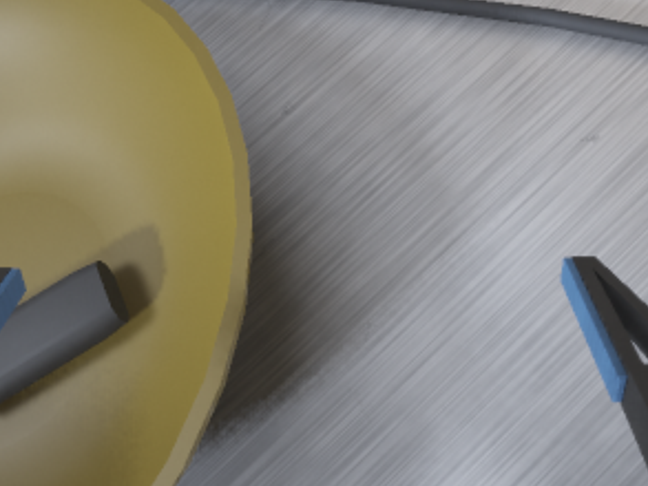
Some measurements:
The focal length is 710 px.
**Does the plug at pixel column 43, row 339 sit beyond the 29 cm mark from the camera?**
No

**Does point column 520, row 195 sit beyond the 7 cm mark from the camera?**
Yes

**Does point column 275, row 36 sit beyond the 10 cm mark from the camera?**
Yes

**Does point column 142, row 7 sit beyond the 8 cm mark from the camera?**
Yes

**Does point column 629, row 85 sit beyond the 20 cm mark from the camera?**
No

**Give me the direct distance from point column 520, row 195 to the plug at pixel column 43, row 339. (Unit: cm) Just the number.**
11.1

